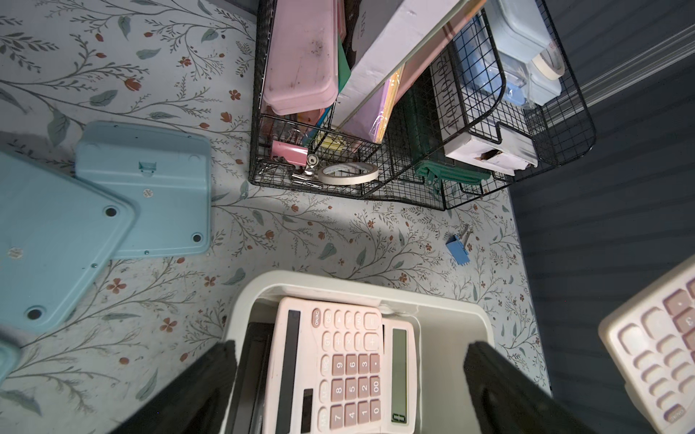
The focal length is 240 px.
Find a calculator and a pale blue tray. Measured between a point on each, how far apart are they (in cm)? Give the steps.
Calculator: at (341, 384), depth ≈ 25.7 cm
Pale blue tray: at (148, 165), depth ≈ 26.2 cm
Difference in the image plane ≈ 30.1 cm
Depth difference = 26.2 - 25.7 = 0.5 cm
Distance = √(difference in the image plane² + depth difference²) = √(30.1² + 0.5²) = 30.1 cm
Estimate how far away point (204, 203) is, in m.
0.29
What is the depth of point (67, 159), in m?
0.26
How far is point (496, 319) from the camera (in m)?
0.52
